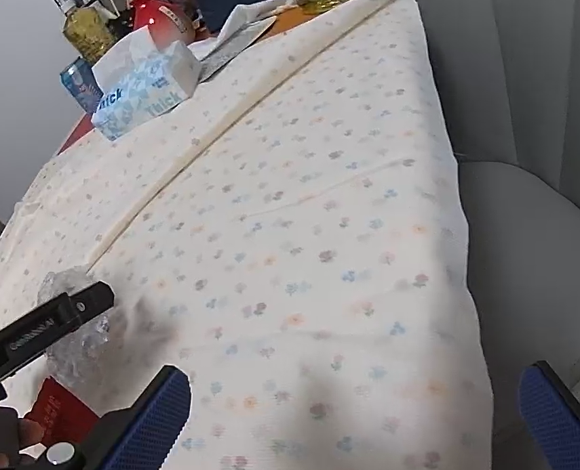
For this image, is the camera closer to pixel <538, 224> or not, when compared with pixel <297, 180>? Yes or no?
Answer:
no
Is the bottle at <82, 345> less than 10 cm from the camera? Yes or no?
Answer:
no
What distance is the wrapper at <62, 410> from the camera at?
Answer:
22.6 cm
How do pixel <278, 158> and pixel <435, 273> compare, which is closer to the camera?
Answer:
pixel <435, 273>
